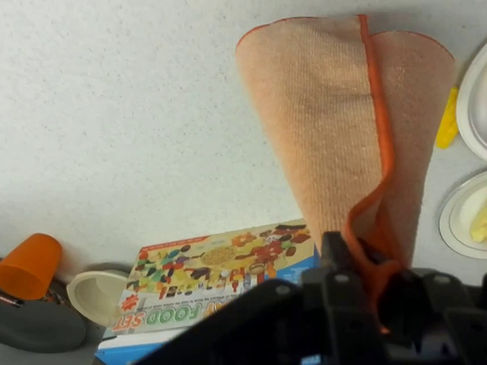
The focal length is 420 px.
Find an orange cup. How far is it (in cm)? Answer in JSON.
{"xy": [29, 267], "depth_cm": 60.6}
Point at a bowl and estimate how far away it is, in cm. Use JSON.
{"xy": [97, 294], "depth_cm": 72.5}
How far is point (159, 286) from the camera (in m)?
0.585
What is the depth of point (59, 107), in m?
0.515
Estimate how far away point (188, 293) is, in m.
0.552
